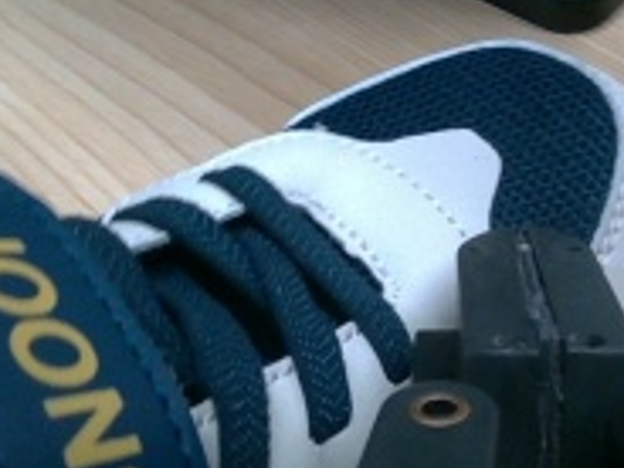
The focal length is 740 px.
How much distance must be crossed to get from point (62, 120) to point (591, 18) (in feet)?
0.490

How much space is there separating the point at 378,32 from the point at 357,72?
16 mm

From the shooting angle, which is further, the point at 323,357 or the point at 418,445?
the point at 323,357

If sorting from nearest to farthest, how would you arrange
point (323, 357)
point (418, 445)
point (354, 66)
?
point (418, 445), point (323, 357), point (354, 66)

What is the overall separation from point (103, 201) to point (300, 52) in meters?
0.067

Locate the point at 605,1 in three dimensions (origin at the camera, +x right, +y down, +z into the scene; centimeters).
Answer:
(7.8, -6.2, 18.7)

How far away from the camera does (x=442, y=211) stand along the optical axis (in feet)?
0.321

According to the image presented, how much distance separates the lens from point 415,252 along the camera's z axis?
0.094 m

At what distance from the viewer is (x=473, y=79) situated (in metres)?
0.119

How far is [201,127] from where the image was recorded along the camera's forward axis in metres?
0.209

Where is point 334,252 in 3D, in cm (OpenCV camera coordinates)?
(0.3, 0.2, 9.2)

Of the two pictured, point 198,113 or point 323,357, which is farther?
point 198,113

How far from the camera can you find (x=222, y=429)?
8.8 cm

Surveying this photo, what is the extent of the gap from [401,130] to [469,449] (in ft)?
0.213

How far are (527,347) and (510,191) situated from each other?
36 millimetres

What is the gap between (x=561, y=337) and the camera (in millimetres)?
73

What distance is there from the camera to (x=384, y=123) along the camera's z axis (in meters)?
0.120

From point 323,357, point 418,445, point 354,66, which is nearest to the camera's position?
point 418,445

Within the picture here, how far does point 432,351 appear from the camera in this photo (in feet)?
0.262

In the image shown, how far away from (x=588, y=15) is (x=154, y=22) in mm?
131

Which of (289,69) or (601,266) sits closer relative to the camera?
(601,266)

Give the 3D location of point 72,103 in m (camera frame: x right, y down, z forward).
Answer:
(-0.066, -0.037, 0.226)

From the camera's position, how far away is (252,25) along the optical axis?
0.228m
